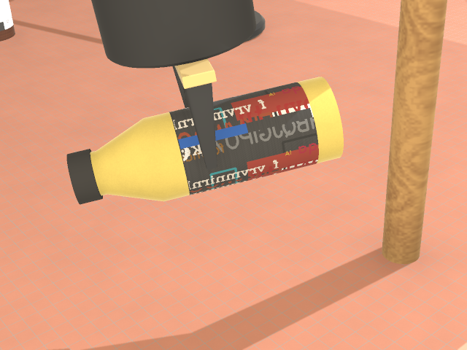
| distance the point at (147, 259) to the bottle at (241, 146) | 7.2 inches |
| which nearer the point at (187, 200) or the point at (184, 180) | the point at (184, 180) |
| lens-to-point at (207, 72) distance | 12.7 inches |
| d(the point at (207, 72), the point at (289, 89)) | 3.3 inches |
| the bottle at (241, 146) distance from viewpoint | 15.0 inches |
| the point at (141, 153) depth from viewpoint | 14.8 inches |
